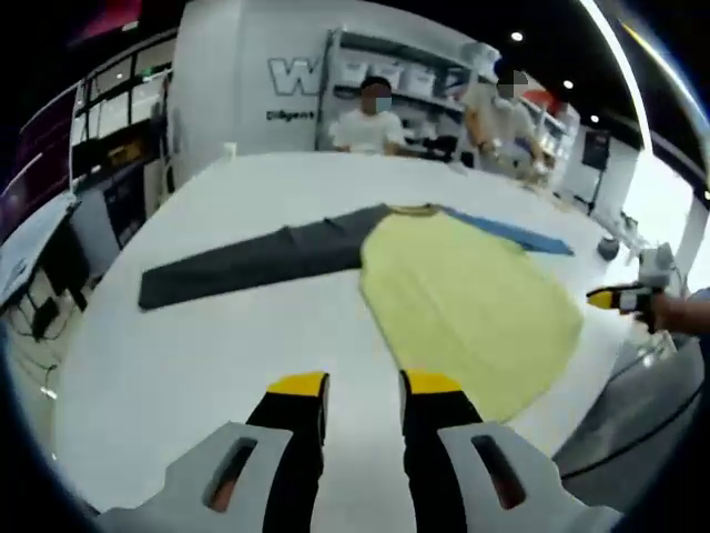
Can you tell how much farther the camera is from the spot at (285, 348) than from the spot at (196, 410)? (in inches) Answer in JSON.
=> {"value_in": 2.8}
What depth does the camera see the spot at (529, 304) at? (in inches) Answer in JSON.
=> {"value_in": 11.3}
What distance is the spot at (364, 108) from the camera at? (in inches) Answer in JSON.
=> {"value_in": 55.8}
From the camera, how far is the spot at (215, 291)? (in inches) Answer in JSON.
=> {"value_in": 9.8}
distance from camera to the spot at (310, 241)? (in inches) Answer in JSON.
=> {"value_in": 13.9}
